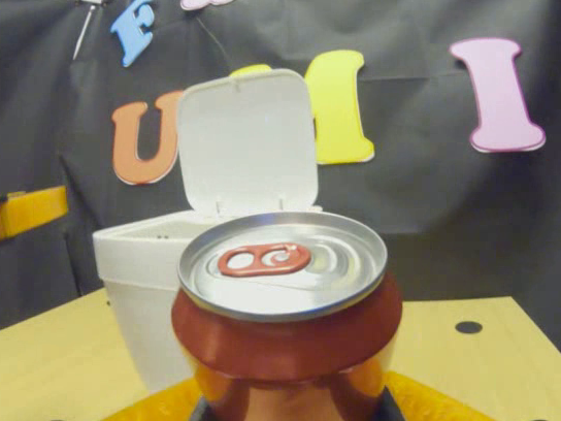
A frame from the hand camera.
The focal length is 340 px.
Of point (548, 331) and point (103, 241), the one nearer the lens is point (103, 241).
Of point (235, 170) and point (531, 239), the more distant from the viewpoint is point (531, 239).
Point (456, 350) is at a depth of 451 millimeters.
